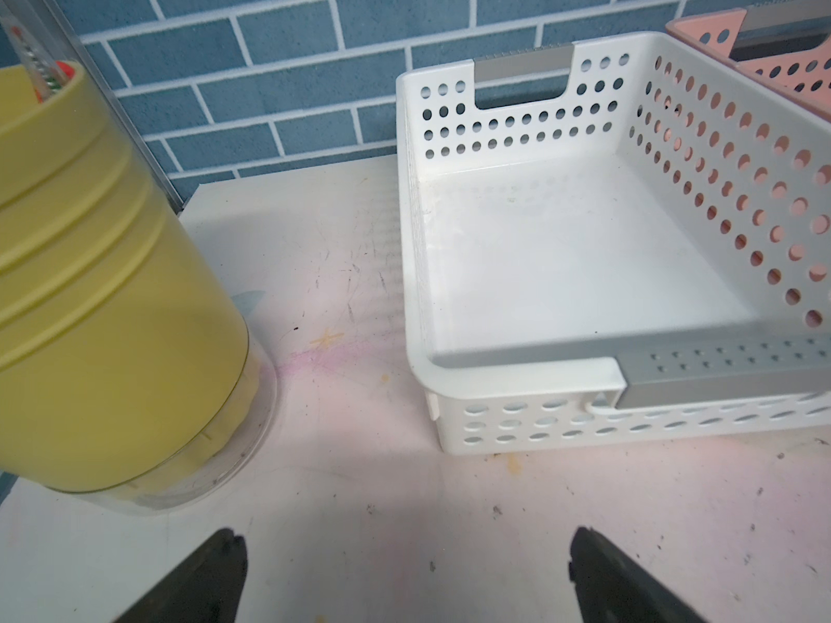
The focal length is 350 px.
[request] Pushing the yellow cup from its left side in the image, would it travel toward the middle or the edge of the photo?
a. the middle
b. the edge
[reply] a.
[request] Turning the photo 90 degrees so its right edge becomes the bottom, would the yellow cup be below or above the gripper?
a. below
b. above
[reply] b.
